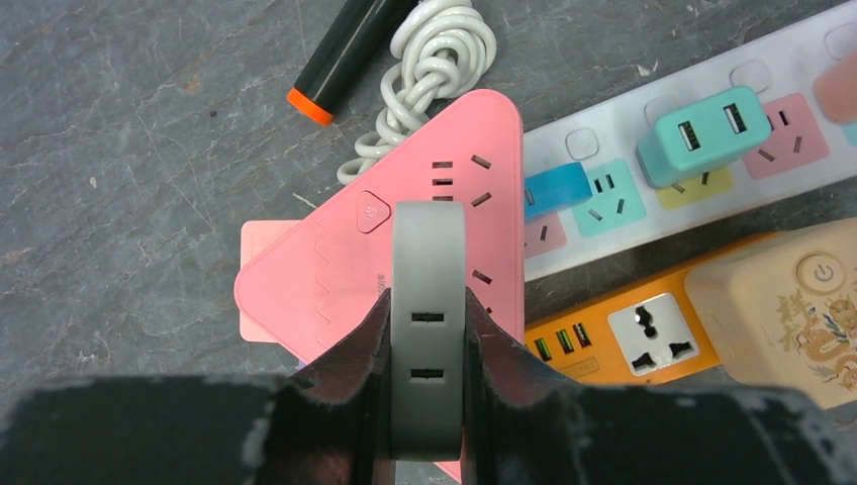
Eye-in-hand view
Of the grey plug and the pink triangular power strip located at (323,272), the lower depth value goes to the grey plug.
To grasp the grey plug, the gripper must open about 1.7 cm.
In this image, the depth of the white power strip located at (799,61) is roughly 20.7 cm.
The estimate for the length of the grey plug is 6.0 cm.
